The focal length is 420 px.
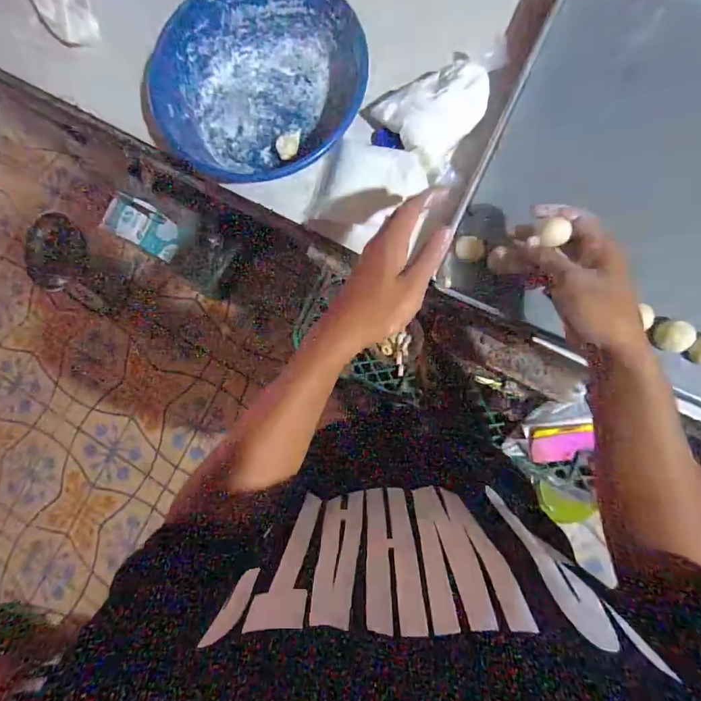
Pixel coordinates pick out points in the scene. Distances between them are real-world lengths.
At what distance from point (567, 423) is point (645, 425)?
9.70 inches

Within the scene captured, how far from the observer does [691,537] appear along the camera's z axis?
374mm

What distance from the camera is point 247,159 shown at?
543 millimetres

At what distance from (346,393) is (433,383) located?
0.143 meters

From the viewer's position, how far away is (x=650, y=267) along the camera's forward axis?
0.765 meters

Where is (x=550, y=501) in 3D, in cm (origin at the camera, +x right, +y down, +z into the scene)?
(29.6, 22.3, 64.7)

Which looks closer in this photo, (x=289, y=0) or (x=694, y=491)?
(x=694, y=491)

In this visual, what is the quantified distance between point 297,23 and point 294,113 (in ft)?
0.362

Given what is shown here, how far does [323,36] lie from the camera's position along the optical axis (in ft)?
1.714

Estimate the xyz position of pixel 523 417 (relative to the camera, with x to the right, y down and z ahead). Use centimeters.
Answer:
(26.6, 10.1, 66.3)

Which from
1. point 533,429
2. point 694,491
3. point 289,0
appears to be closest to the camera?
point 694,491

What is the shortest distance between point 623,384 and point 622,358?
0.024m

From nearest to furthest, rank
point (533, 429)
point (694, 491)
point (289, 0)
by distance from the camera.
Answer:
point (694, 491) < point (289, 0) < point (533, 429)

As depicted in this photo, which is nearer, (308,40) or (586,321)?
(586,321)

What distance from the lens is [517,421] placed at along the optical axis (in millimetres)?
667

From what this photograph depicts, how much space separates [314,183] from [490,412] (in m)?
0.437

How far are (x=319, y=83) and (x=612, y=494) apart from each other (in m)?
0.582

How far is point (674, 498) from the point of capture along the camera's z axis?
375 millimetres

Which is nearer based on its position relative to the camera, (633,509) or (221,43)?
(633,509)

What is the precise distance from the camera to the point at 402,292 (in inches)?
14.08

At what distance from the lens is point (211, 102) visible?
1.782 feet

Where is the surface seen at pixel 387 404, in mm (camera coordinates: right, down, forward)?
(58, 85, 672)

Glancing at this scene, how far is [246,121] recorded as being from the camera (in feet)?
1.784
